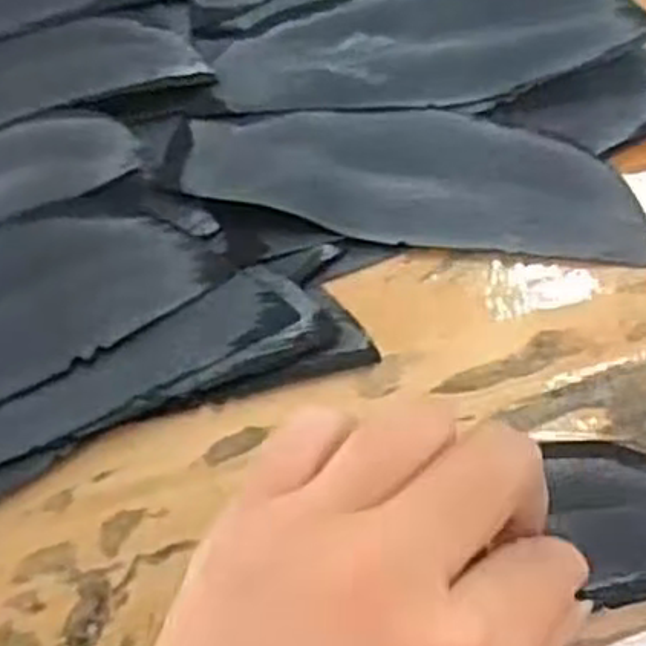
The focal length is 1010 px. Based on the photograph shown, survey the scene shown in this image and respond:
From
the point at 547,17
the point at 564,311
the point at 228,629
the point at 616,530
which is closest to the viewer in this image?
the point at 228,629

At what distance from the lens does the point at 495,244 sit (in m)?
0.297

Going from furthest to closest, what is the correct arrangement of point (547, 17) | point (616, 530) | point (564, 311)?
point (547, 17)
point (564, 311)
point (616, 530)

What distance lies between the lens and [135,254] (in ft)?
0.971

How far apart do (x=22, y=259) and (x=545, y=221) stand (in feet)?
0.503

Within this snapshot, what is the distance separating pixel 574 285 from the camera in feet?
0.954

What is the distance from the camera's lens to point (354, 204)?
0.304 meters

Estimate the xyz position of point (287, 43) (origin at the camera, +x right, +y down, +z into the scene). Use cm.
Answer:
(-1.2, -9.3, 33.2)

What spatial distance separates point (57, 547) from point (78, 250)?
3.21 inches

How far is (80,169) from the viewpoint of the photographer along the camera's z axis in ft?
0.983

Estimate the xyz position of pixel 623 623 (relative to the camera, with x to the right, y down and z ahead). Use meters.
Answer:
(0.075, 0.075, 0.253)

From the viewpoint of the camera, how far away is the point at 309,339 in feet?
0.954

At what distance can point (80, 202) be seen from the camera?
29.9cm

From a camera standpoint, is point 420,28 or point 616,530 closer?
point 616,530

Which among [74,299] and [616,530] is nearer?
[616,530]

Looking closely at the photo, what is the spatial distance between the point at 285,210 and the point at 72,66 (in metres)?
0.090

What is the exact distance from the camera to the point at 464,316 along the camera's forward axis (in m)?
0.291

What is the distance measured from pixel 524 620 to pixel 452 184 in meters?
0.146

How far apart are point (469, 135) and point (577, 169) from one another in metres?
0.036

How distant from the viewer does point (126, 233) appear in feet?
0.975

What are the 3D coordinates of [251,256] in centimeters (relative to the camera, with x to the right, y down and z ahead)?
(-2.1, -2.0, 30.1)

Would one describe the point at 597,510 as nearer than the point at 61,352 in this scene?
Yes

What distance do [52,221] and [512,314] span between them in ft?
0.445
